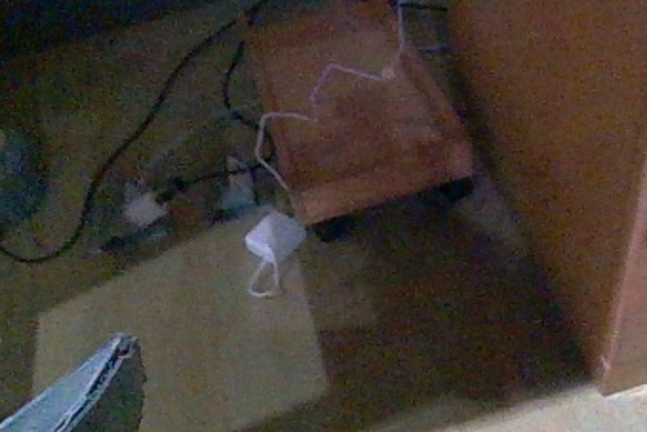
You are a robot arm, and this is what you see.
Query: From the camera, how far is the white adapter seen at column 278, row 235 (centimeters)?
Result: About 100.7cm
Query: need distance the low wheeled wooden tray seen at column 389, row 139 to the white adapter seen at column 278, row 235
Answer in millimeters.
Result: About 195mm
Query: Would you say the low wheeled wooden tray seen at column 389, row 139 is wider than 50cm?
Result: No
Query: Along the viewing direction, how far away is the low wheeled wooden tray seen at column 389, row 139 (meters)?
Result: About 0.970m
